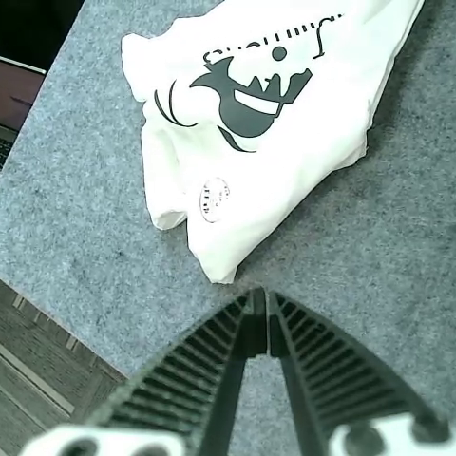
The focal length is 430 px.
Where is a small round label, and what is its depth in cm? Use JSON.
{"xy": [216, 190], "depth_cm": 24.4}
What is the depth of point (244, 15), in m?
0.252
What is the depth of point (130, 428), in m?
0.081
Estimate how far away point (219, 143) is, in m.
0.247
